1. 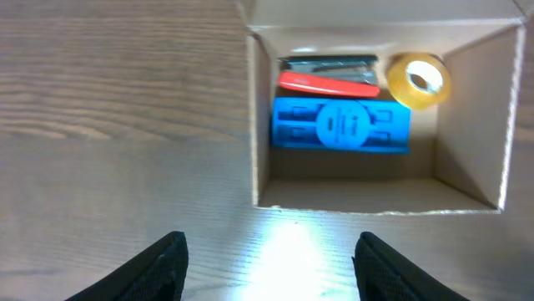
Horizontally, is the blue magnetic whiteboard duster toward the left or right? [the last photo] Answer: right
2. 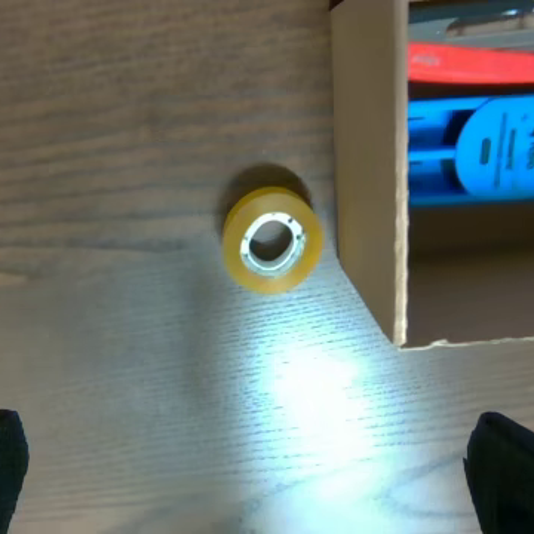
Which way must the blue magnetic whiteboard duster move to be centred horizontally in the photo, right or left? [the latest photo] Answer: left
